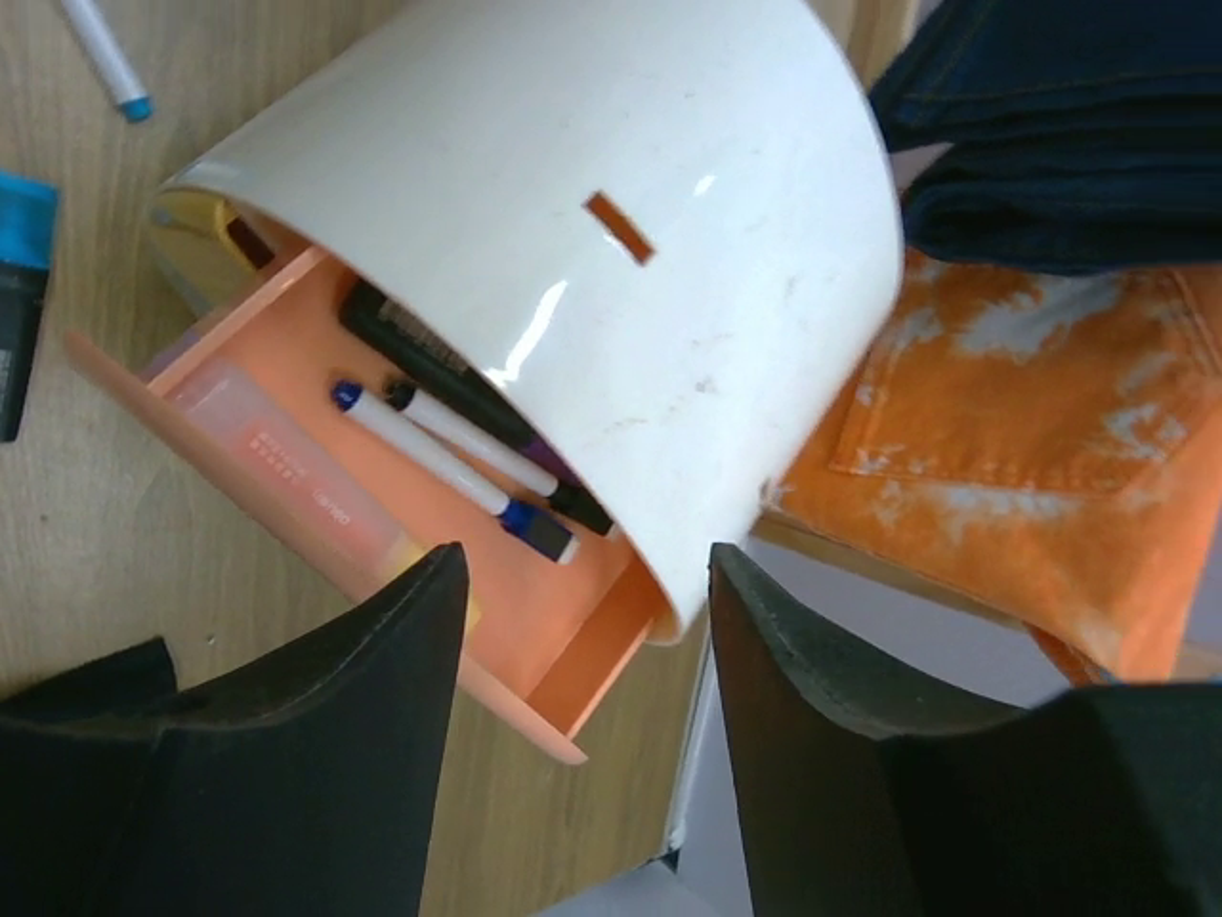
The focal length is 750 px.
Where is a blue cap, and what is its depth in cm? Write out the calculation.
Pixel: (31, 195)
Opposite edges: (28, 180), (28, 266)
Span in pixels = 266 - 180 = 86 px
Physical span: about 3.3 cm
Distance = focal length * physical span / span in pixels = 750 * 3.3 / 86 = 28.8 cm
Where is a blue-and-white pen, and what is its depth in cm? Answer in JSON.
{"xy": [524, 520], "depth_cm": 26.6}
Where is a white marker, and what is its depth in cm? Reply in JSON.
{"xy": [417, 405], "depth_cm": 22.8}
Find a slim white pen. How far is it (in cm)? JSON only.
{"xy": [96, 37], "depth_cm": 29.5}
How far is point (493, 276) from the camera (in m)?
0.181
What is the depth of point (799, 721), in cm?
7.7
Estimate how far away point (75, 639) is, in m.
0.346
